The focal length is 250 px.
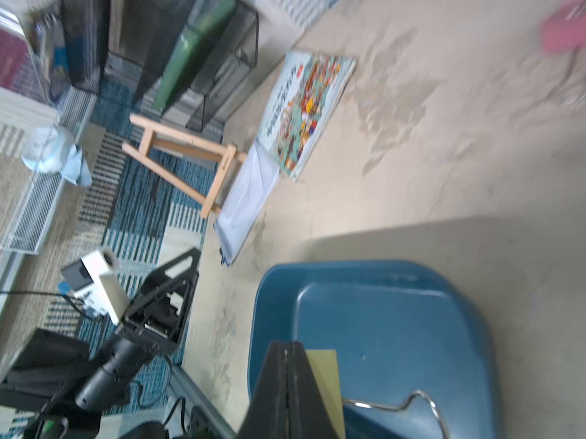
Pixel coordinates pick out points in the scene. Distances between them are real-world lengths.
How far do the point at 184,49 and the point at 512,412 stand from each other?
1.955ft

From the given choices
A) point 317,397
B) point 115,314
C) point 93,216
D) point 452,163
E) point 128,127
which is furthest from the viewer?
point 128,127

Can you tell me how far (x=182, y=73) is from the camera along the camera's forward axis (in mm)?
523

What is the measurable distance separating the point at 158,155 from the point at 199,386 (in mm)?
613

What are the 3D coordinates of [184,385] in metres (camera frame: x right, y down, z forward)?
(-0.267, 0.380, 0.602)

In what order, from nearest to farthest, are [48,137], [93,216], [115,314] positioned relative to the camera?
[115,314] < [48,137] < [93,216]

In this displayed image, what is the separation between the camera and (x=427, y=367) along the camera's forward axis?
0.700 ft

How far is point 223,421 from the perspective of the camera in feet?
1.460

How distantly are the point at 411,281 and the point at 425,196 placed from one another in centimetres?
7.9

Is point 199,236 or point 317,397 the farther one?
point 199,236

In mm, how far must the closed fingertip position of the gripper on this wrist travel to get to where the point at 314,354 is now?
13

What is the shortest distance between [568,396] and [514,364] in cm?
2.6

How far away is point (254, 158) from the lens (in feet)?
1.867

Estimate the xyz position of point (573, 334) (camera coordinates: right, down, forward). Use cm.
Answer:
(17.3, 6.6, 15.8)

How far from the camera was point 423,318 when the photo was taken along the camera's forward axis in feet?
0.736

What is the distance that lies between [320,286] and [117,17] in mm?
718

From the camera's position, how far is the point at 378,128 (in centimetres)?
31.4

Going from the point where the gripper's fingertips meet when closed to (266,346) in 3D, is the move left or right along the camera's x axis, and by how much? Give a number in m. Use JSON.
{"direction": "left", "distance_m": 0.032}

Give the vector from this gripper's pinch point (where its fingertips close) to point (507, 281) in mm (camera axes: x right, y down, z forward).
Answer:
(160, -7, 92)

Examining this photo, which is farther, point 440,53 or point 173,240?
point 173,240

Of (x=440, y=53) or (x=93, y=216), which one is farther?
(x=93, y=216)

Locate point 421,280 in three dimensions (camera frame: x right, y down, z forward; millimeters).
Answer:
(117, 52, 231)

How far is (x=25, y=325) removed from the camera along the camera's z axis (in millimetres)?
543

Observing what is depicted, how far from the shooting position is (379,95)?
0.324 meters

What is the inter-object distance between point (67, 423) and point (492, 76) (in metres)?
0.562

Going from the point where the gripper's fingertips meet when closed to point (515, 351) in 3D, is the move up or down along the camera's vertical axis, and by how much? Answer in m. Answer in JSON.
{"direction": "down", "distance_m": 0.035}

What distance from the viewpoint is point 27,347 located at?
0.864ft
